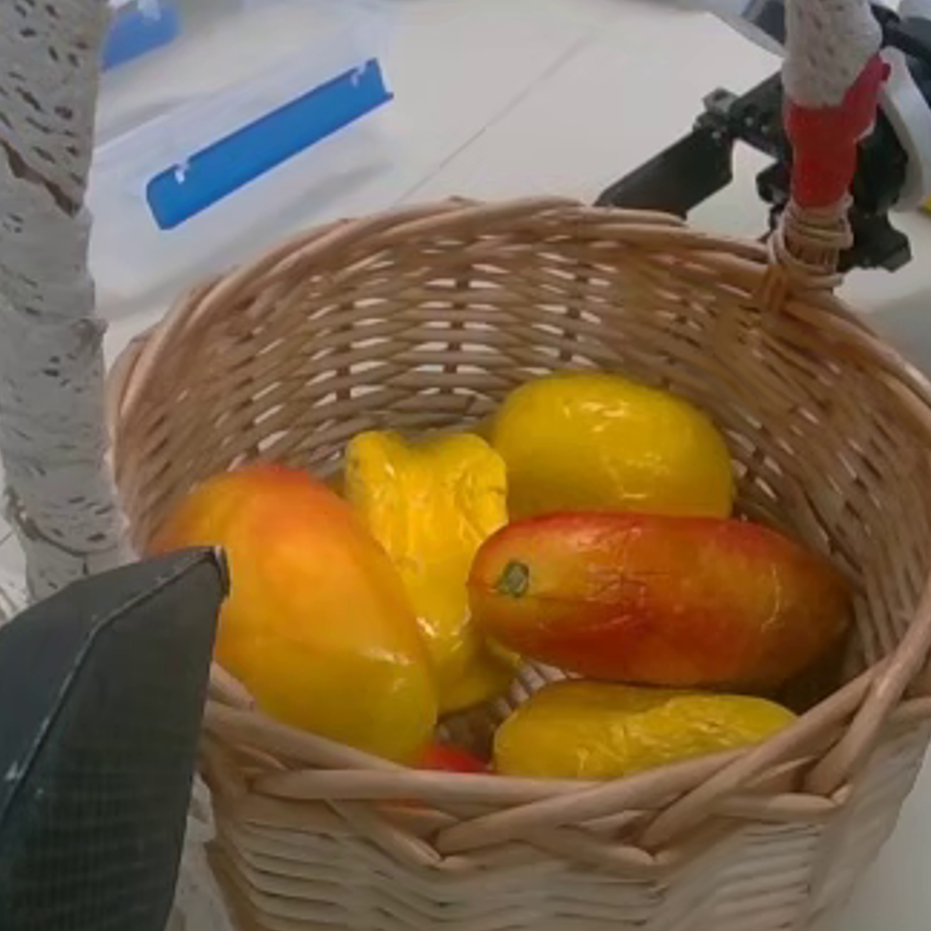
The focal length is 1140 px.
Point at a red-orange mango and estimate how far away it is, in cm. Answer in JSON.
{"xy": [659, 596], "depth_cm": 25.2}
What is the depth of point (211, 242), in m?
0.508
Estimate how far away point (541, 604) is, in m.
0.251
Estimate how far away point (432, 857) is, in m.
0.184
